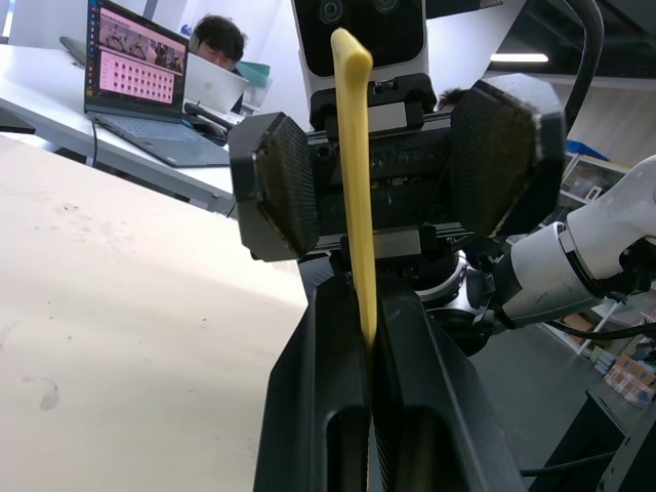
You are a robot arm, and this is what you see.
the point at x=128, y=47 compared to the yellow strap @ x=353, y=173, nearer: the yellow strap @ x=353, y=173
direct distance the yellow strap @ x=353, y=173–the point at x=121, y=428: 247 mm
the laptop @ x=144, y=77 vs the point at x=121, y=428 nearer camera: the point at x=121, y=428
viewer distance to the point at x=511, y=251: 308 mm
distance from camera to the point at x=174, y=288: 396 mm
closer to camera (the point at x=126, y=113 vs the point at x=412, y=159): the point at x=412, y=159
